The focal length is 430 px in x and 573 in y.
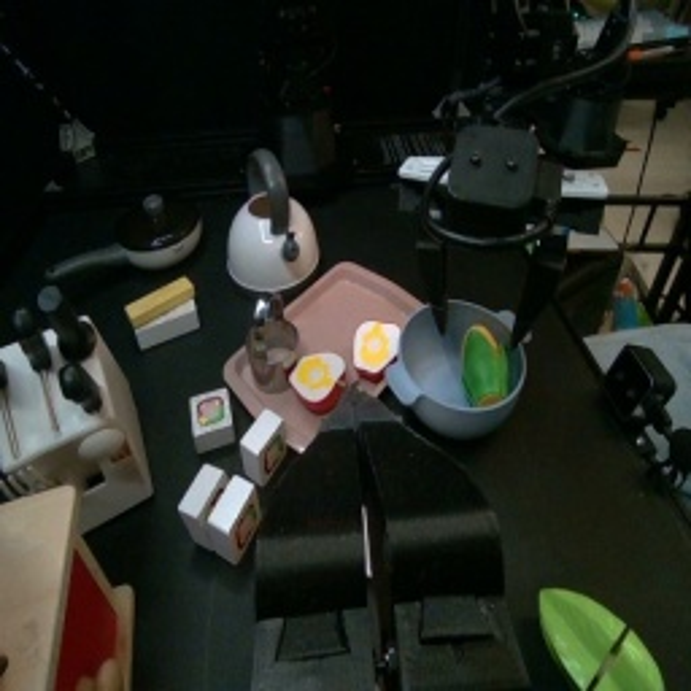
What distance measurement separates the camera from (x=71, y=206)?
0.735 m

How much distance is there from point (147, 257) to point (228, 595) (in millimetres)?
386

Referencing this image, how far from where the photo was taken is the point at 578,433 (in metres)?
0.421

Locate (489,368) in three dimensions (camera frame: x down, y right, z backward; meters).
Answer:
(0.014, 0.138, -0.407)

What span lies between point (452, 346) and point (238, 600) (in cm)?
28.3

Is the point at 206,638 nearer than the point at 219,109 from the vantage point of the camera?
Yes

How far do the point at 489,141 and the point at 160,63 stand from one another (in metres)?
0.740

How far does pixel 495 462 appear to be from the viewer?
0.402 meters

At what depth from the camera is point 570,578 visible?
1.101ft

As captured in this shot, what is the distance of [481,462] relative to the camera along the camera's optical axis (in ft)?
1.319

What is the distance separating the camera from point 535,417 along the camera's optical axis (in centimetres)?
43.3

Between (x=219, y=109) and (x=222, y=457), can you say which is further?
(x=219, y=109)

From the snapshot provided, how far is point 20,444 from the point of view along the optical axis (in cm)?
29.8

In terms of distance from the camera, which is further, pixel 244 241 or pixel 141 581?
pixel 244 241

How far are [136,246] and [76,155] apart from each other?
38.6 centimetres

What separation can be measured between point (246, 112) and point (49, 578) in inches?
30.56

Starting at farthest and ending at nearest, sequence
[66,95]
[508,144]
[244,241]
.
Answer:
[66,95] > [244,241] > [508,144]

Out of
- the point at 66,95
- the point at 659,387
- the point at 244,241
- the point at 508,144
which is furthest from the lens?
the point at 66,95

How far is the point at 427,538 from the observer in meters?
0.065

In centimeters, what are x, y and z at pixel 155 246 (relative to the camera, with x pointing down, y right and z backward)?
(-10.4, -26.1, -57.3)

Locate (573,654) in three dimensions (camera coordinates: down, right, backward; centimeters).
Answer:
(15.0, 14.7, -27.2)

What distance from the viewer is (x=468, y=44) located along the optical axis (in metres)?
0.807

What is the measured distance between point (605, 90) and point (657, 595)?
0.953 ft
